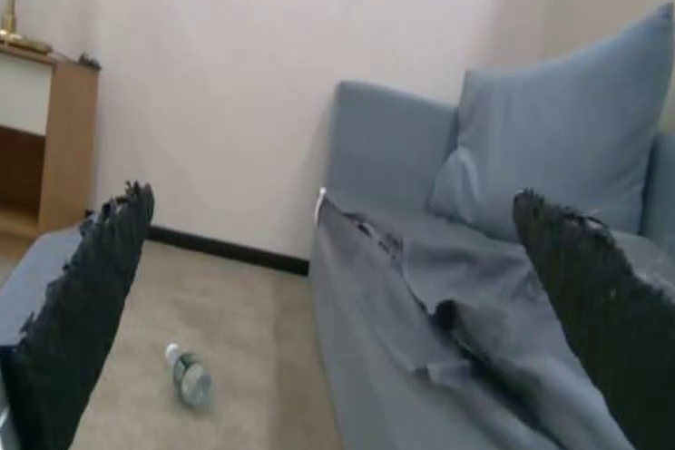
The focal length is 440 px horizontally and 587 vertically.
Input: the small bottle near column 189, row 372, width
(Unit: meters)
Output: 0.075
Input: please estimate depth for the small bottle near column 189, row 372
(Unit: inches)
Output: 33.0
